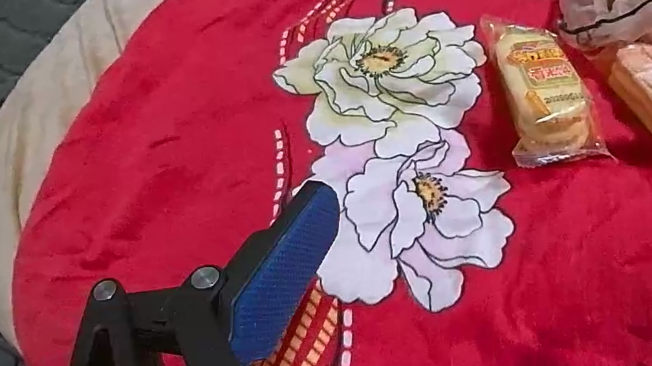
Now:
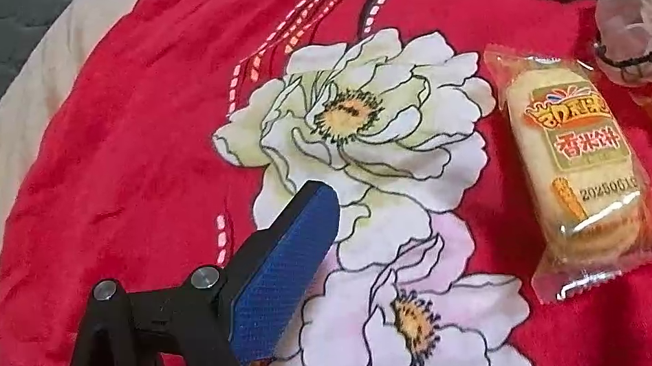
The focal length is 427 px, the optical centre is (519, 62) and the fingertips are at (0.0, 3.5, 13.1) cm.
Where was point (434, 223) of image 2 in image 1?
[442, 134]
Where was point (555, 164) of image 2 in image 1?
[528, 84]
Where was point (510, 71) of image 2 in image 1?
[498, 32]
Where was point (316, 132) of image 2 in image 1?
[358, 70]
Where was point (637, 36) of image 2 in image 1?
[589, 14]
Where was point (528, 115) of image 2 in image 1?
[510, 57]
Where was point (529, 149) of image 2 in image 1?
[510, 76]
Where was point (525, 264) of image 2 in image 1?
[506, 155]
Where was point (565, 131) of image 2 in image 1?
[535, 66]
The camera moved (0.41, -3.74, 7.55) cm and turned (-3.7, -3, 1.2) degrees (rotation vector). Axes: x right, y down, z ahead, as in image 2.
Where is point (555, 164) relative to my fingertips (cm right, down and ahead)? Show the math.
Same point in image 1: (528, 84)
Lens distortion: small
Corrected for the turn = (528, 84) rotated by (3.7, 3, -1.2) degrees = (551, 56)
Shift in y = 56 − 164 = -108 px
Pixels from centre = 56 − 62 = -6 px
Depth = (focal length × move down − pixels from centre × move ahead) / shift = (427 × (-3.74) − (-6) × 7.55) / (-108) = (-1596.98 − (-45.3)) / (-108) = -1551.68 / (-108) = 14.4 cm
Right of the camera ≈ 1.2 cm
Down from the camera ≈ 3.6 cm
Offset = (right, down, depth) − fingertips = (1.2, 3.6, 14.4) − (0.0, 3.5, 13.1) = (1.2, 0.1, 1.3) cm
Would closing now pinch that exact spot? maybe
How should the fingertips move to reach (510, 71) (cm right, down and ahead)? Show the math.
Same point in image 1: (498, 32)
Lens distortion: small
Corrected for the turn = (498, 32) rotated by (3.7, 3, -1.2) degrees = (519, 4)
Shift in y = 4 − 71 = -67 px
Pixels from centre = 4 − 62 = -58 px
Depth = (focal length × move down − pixels from centre × move ahead) / shift = (427 × (-3.74) − (-58) × 7.55) / (-67) = (-1596.98 − (-437.9)) / (-67) = -1159.08 / (-67) = 17.3 cm
Right of the camera = (x − centre x) × depth / focal length = (510 − 519) × 17.3 / 427 = -0.4 cm
Down from the camera = (y − centre y) × depth / focal length = (71 − 62) × 17.3 / 427 = 0.4 cm
Offset = (right, down, depth) − fingertips = (-0.4, 0.4, 17.3) − (0.0, 3.5, 13.1) = (-0.4, -3.1, 4.2) cm
Would closing now pinch that exact spot? no
